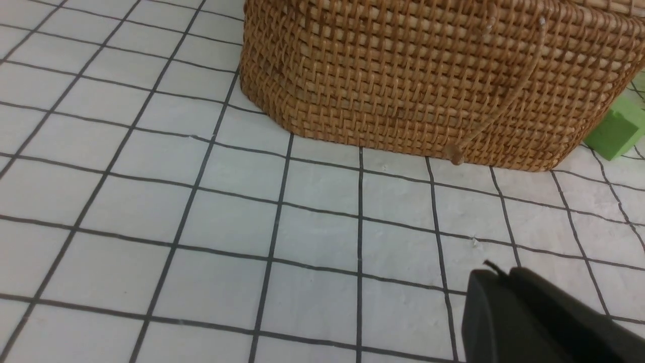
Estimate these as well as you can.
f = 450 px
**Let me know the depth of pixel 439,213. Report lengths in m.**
Maybe 0.284 m.

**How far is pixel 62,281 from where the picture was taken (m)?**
That's 0.206 m.

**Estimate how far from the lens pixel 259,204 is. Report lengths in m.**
Somewhere near 0.259 m.

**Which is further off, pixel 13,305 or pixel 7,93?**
Pixel 7,93, I'd say.

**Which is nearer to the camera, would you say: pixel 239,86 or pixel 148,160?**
It looks like pixel 148,160 is nearer.

